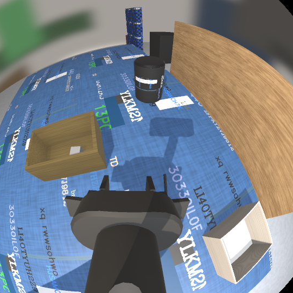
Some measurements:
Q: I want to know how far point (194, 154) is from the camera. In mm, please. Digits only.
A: 262
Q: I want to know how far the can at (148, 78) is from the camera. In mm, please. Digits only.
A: 267
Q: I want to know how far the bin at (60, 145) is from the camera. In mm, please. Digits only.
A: 252
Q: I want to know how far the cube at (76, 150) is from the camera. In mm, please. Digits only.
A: 225
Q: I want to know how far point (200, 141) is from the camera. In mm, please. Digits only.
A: 280
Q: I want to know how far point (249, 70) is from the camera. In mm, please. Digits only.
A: 367
